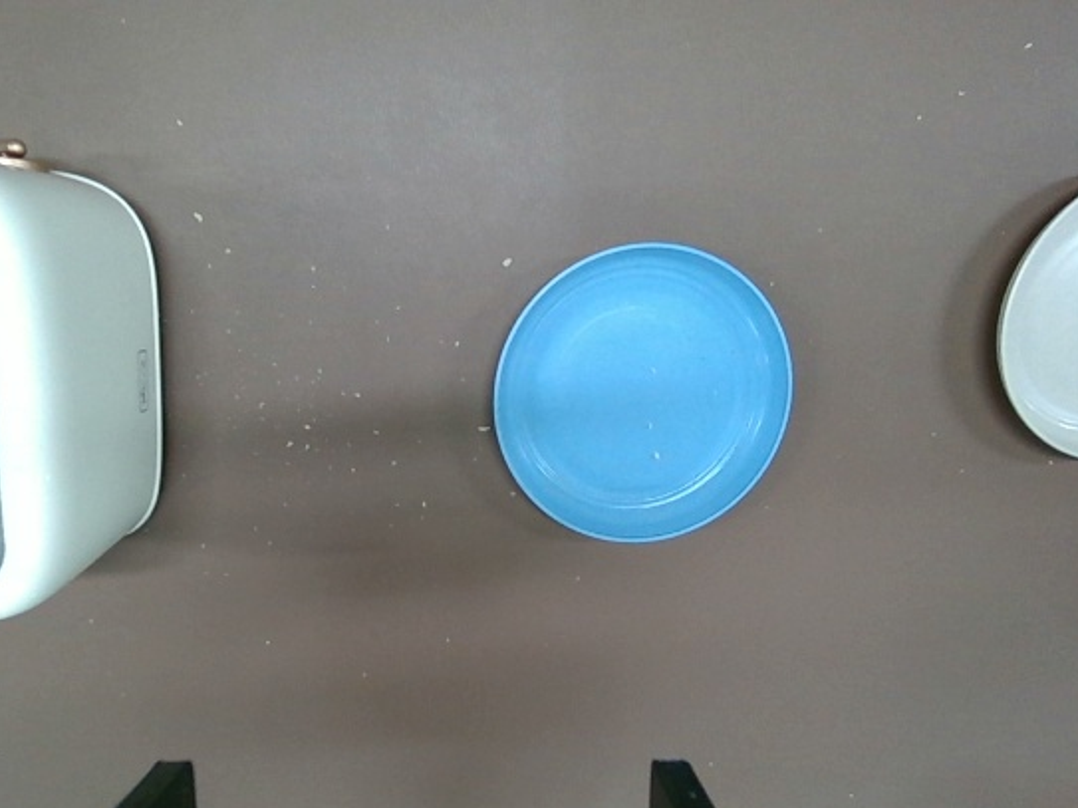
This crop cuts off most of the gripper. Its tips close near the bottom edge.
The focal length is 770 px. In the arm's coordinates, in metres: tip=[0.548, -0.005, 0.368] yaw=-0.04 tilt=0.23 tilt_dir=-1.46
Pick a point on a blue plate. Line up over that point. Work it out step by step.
Blue plate: at (642, 392)
Spot straight below the gripper: (438, 404)
Error right in the picture ≈ 0.138 m
Error up in the picture ≈ 0.006 m
Picture right, in the arm's axes = (cos(yaw), sin(yaw)) = (cos(-0.04), sin(-0.04)) = (0.999, -0.040)
Picture up, in the arm's axes = (-sin(yaw), cos(yaw)) = (0.040, 0.999)
Move = error right × picture right + error up × picture up = 0.138 × (0.999, -0.040) + 0.006 × (0.040, 0.999) = (0.138, 0.000) m
New position = tip + move = (0.548, -0.005) + (0.138, 0.000) = (0.686, -0.005) m
Distance to move = √(0.138² + 0.000²) = 0.138 m
Lined up already (within 0.02 m)? 0.138 ≥ 0.02, so no
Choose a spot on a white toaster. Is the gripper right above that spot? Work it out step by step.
White toaster: at (62, 358)
Spot straight below the gripper: (438, 404)
Error right in the picture ≈ -0.177 m
Error up in the picture ≈ 0.059 m
Picture right, in the arm's axes = (cos(yaw), sin(yaw)) = (cos(-0.04), sin(-0.04)) = (0.999, -0.040)
Picture up, in the arm's axes = (-sin(yaw), cos(yaw)) = (0.040, 0.999)
Move = error right × picture right + error up × picture up = -0.177 × (0.999, -0.040) + 0.059 × (0.040, 0.999) = (-0.174, 0.066) m
New position = tip + move = (0.548, -0.005) + (-0.174, 0.066) = (0.374, 0.061) m
Distance to move = √((-0.174)² + 0.066²) = 0.186 m
Lined up (within 0.02 m)? 0.186 ≥ 0.02, so no
